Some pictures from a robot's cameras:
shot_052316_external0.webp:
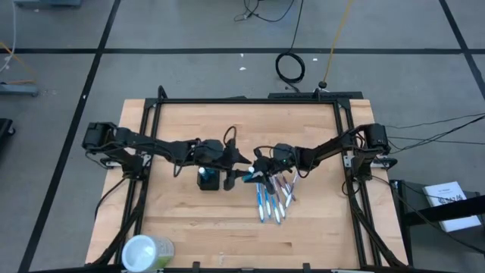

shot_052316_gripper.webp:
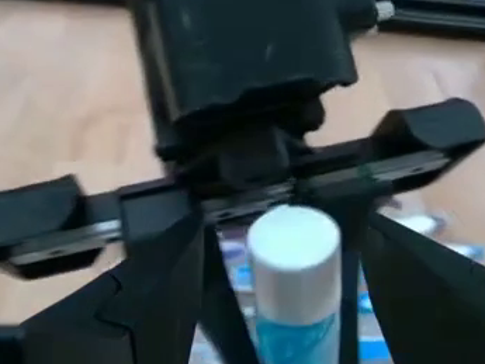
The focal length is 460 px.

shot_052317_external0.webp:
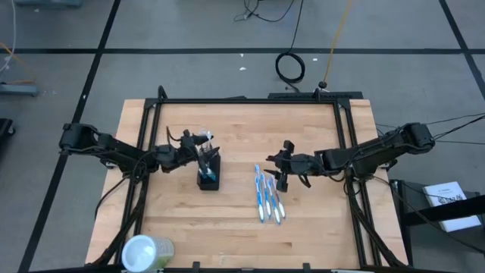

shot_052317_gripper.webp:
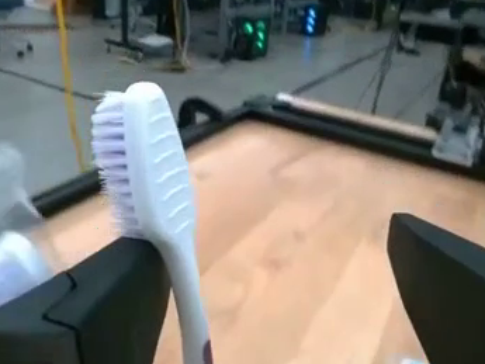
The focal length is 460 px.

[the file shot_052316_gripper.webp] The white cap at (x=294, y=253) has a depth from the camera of 4 inches.
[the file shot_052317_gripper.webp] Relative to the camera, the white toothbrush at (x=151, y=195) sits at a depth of 3 inches.
